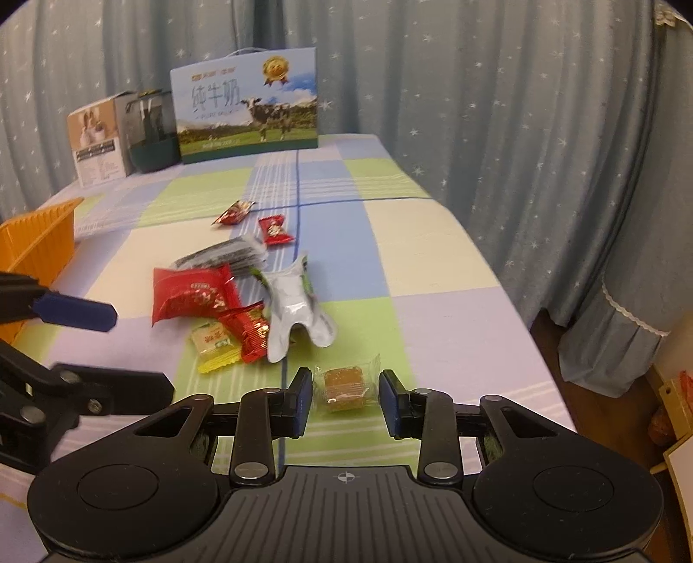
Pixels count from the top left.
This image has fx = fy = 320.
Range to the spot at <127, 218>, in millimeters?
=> Looks like 374 millimeters.
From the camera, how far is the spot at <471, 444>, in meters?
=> About 0.138 meters.
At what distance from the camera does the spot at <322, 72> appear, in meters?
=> Somewhere near 0.638 meters.
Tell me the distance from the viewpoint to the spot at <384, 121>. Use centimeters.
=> The depth is 72.0 centimeters.
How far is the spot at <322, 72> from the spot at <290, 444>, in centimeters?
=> Roughly 78.5 centimeters.
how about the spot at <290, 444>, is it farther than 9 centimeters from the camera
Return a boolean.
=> true
